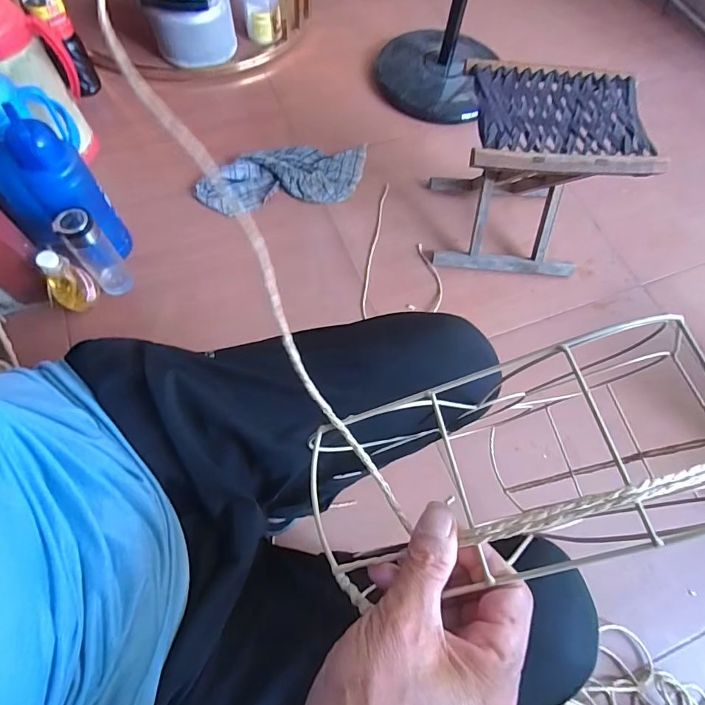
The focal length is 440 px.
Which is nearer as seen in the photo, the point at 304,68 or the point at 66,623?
the point at 66,623

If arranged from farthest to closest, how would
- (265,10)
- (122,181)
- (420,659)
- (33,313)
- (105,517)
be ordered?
(265,10) > (122,181) > (33,313) > (105,517) > (420,659)

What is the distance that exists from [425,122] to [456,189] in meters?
0.224

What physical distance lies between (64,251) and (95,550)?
0.762 meters

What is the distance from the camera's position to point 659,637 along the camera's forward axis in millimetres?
686

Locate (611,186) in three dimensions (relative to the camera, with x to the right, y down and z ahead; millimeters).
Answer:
(650, -415, 1099)

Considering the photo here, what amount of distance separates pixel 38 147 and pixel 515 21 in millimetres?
1572

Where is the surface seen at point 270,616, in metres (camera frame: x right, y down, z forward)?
(-0.061, 0.195, 0.323)

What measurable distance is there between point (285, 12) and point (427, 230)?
826 millimetres

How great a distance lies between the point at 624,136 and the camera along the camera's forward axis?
0.737 meters

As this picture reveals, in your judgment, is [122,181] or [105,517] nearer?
[105,517]

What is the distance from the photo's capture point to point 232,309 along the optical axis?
948 millimetres

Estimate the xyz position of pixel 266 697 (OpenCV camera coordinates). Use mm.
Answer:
(-56, 225, 285)

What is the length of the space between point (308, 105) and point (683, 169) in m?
1.061

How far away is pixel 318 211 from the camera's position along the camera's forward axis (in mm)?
1006

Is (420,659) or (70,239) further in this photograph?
(70,239)

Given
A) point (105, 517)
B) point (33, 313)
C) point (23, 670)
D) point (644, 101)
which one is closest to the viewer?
point (23, 670)

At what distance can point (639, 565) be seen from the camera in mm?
735

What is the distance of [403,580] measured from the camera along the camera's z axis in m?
0.228

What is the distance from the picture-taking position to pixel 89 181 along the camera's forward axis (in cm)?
79.8

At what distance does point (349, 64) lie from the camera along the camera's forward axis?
1279mm

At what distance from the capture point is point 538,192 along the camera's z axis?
1.042m

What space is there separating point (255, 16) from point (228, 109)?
269mm
